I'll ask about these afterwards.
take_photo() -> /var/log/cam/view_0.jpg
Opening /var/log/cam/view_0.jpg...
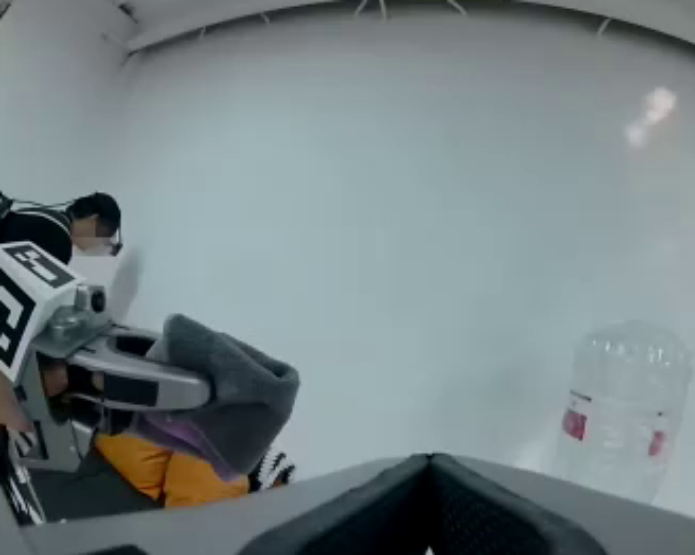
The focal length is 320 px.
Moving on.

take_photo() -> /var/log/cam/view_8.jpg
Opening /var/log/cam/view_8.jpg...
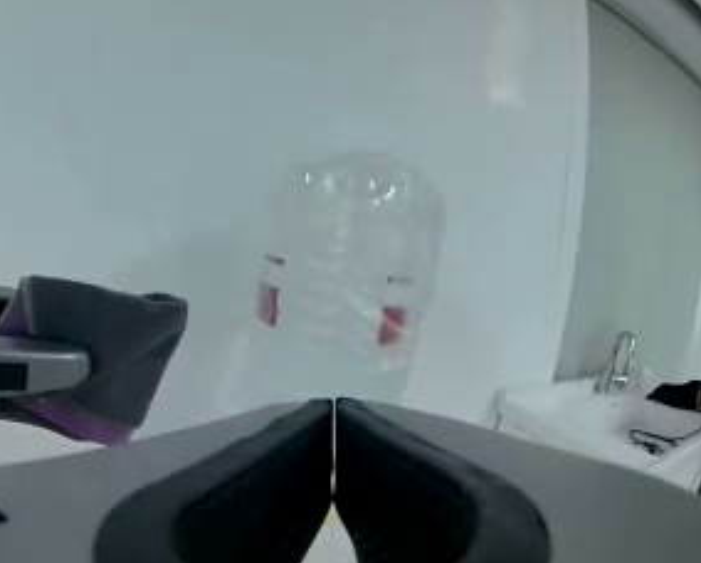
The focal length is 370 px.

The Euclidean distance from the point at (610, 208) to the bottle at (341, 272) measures 1.509 meters.
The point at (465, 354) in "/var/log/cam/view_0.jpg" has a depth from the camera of 0.957 meters.
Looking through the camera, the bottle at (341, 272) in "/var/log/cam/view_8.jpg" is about 0.508 meters away.
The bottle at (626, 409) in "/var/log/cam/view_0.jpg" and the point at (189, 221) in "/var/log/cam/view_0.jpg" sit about 1.778 meters from each other.
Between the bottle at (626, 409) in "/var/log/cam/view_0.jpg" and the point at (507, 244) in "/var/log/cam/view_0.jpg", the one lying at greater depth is the point at (507, 244) in "/var/log/cam/view_0.jpg".
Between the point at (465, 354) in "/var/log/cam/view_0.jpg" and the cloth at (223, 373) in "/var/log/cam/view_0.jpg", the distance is 0.872 meters.
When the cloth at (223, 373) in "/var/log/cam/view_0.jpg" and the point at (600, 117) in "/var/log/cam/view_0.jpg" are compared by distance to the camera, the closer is the cloth at (223, 373) in "/var/log/cam/view_0.jpg".
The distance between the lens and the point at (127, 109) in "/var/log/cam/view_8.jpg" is 0.718 meters.
